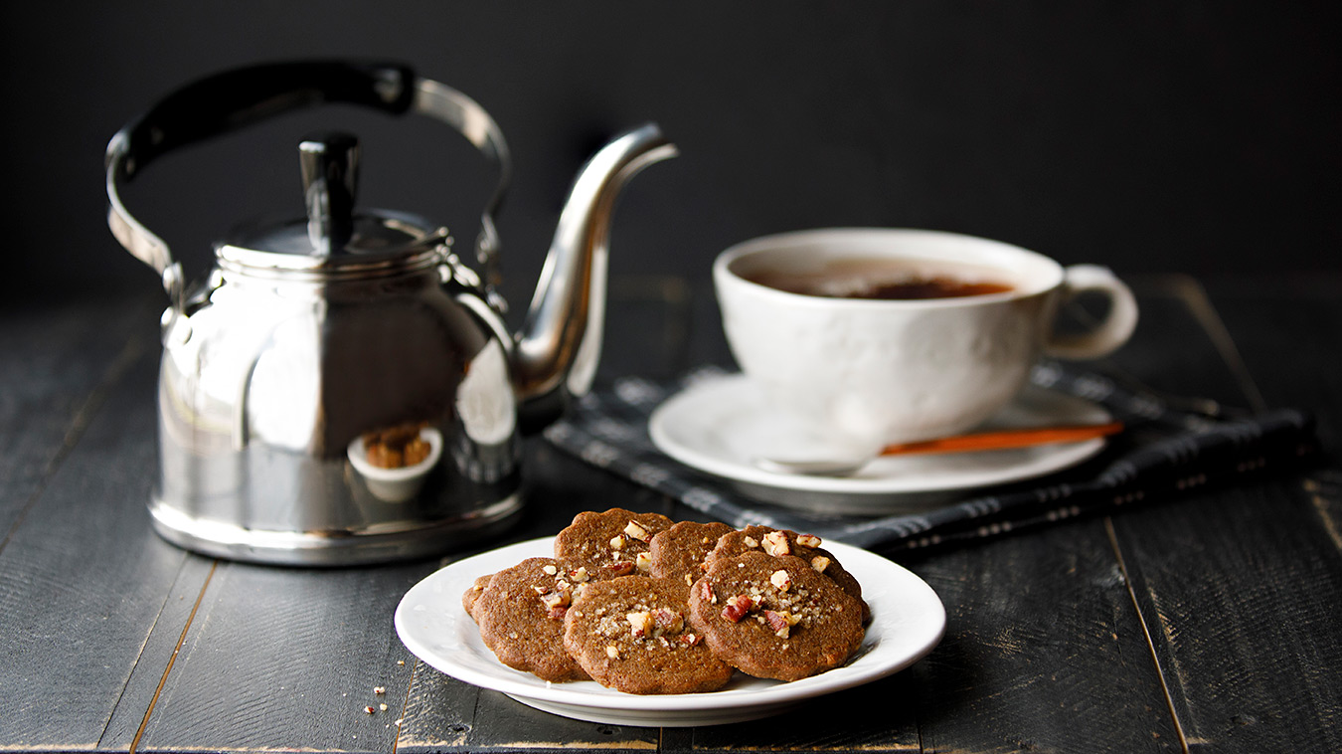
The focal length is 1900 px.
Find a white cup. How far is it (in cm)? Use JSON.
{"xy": [902, 337], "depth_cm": 66.8}
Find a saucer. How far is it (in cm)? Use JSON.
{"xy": [882, 482], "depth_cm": 66.9}
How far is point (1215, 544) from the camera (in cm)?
65.6
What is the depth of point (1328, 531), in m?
0.666
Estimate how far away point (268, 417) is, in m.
0.615
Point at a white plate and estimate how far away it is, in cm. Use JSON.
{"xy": [735, 703], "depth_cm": 51.4}
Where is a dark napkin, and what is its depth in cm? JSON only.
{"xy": [1097, 485], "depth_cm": 67.9}
